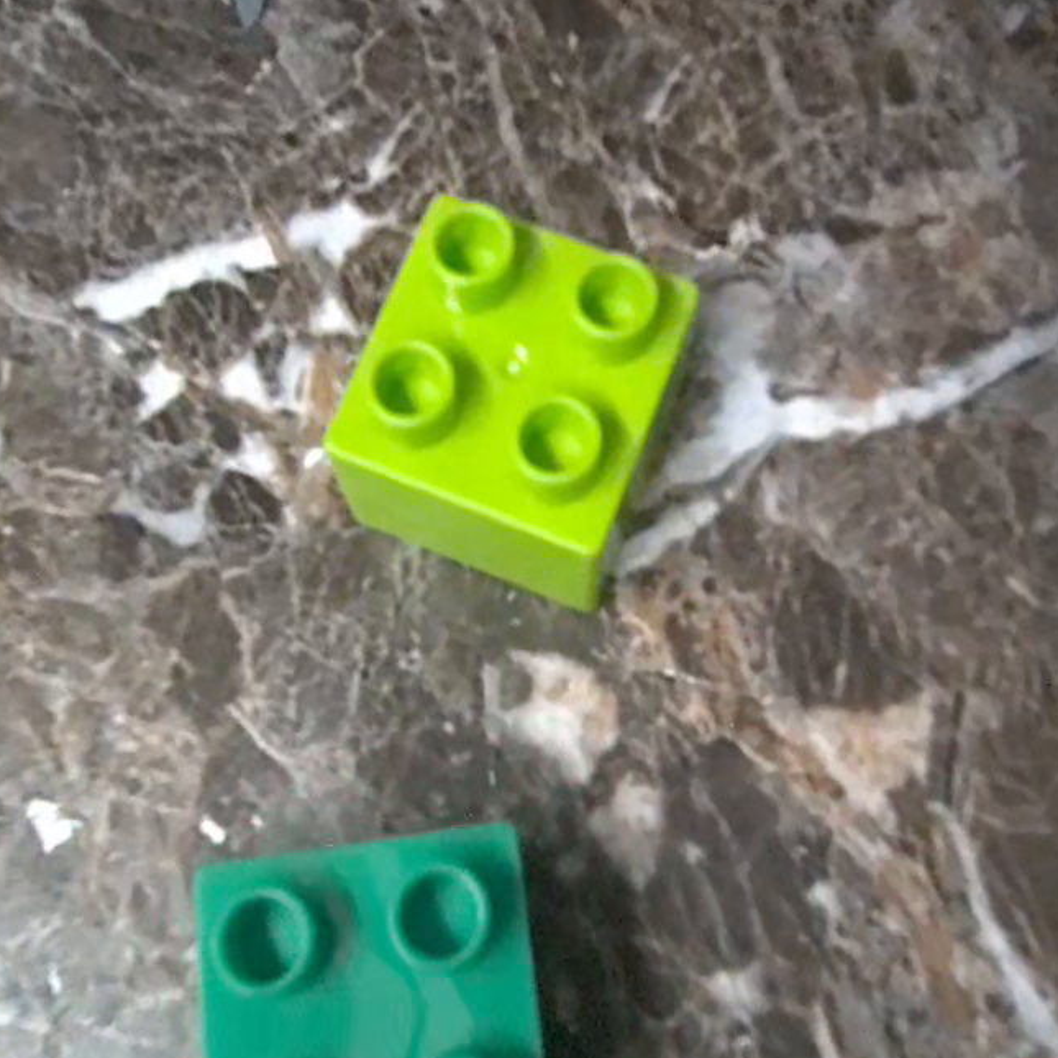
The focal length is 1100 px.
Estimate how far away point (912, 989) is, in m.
0.119
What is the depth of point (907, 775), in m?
0.125
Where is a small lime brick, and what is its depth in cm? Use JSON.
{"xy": [527, 346], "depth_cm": 11.8}
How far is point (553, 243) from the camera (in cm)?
12.1
